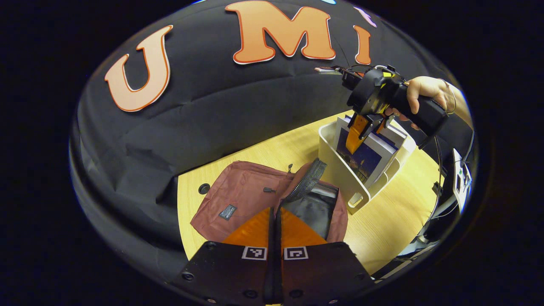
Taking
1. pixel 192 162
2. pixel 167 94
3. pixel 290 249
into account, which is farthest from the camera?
pixel 192 162

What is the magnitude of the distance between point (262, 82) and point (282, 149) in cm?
28.8

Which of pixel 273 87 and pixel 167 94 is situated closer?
pixel 167 94

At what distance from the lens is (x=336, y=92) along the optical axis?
0.481 meters

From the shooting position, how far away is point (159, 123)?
0.306 meters

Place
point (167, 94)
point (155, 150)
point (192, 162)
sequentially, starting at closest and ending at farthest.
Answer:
point (167, 94) < point (155, 150) < point (192, 162)

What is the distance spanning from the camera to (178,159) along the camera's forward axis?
0.436 meters

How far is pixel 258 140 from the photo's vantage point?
54.6cm

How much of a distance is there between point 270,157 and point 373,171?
1.172ft

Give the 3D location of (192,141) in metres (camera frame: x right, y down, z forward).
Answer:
(-0.270, -0.057, 0.414)

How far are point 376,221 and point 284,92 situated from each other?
0.562m

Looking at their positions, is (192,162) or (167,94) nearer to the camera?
(167,94)

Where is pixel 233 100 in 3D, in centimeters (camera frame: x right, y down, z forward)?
(-11.0, -18.9, 36.3)

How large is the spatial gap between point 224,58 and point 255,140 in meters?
0.366

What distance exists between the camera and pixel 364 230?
263mm

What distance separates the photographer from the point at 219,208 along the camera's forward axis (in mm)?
326

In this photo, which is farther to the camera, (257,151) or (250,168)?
(257,151)

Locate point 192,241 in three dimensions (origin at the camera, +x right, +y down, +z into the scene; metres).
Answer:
(-0.248, 0.307, 0.298)

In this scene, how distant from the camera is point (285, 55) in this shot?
0.300 m

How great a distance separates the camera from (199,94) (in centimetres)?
30.1

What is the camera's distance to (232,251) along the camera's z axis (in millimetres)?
61

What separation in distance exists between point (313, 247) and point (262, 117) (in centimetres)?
45.8

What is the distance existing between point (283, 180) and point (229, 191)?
0.157 meters
